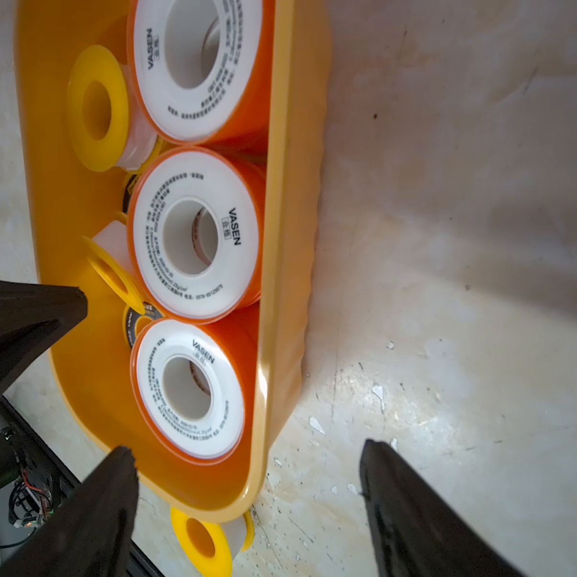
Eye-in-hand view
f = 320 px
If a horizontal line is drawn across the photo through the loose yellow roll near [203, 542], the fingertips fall above it.
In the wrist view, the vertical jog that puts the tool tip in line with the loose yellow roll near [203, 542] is 17.3 centimeters down.
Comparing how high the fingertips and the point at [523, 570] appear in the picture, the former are higher.
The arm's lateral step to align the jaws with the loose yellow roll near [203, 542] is 3.4 centimeters to the left.
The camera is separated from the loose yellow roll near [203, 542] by 23.1 centimeters.
